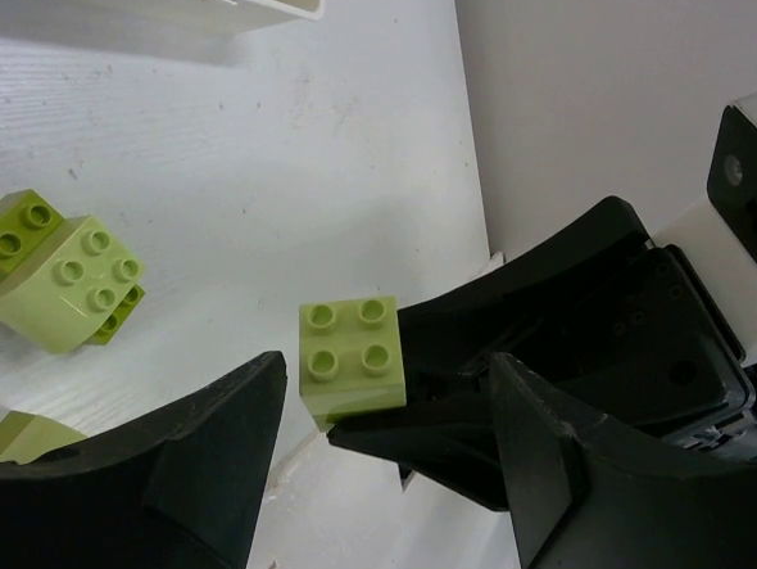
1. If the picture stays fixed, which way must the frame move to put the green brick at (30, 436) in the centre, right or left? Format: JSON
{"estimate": "left"}
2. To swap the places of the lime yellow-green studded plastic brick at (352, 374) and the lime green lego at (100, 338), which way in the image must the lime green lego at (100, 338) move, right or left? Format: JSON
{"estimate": "right"}
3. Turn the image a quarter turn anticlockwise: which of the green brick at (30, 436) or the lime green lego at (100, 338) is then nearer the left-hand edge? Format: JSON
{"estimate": "the lime green lego"}
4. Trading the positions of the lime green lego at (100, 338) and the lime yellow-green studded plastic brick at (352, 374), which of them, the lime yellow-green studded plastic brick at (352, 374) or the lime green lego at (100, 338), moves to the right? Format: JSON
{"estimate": "the lime green lego"}
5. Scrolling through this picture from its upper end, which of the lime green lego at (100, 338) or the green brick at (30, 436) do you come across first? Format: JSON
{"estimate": "the lime green lego"}
